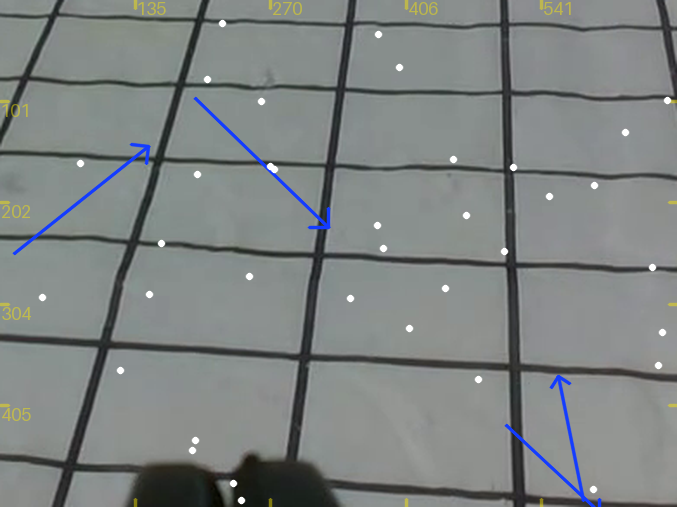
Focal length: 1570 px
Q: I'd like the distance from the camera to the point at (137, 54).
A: Looking through the camera, the point at (137, 54) is about 48 centimetres away.
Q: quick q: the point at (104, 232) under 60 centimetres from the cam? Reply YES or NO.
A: YES
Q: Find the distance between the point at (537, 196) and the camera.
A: From the lens, the point at (537, 196) is about 42 centimetres away.
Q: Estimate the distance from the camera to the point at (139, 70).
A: Relative to the camera, the point at (139, 70) sits at a depth of 48 centimetres.
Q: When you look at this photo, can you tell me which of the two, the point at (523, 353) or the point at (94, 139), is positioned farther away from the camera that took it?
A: Comparing the point at (94, 139) and the point at (523, 353), the more distant object is the point at (94, 139).
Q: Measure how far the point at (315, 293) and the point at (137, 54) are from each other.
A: The distance separating the point at (315, 293) and the point at (137, 54) is roughly 13 centimetres.
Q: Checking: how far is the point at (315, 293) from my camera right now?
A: From the lens, the point at (315, 293) is about 39 centimetres away.
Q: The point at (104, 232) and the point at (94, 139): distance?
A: The distance of the point at (104, 232) from the point at (94, 139) is about 5 centimetres.
